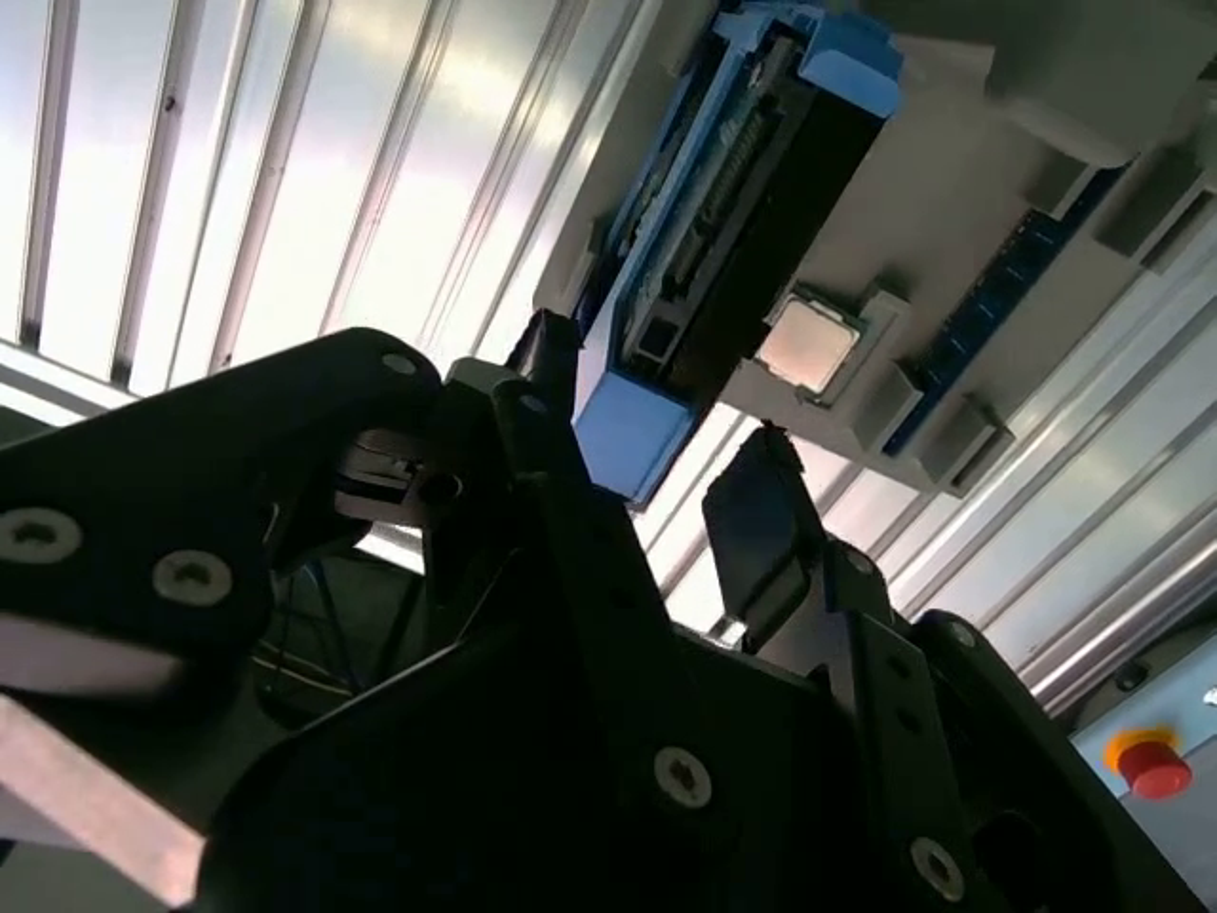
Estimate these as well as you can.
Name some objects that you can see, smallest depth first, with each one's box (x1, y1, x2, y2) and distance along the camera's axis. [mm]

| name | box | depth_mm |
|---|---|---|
| blue and black bracket | [574, 2, 901, 504] | 143 |
| red emergency stop button | [1107, 728, 1192, 801] | 371 |

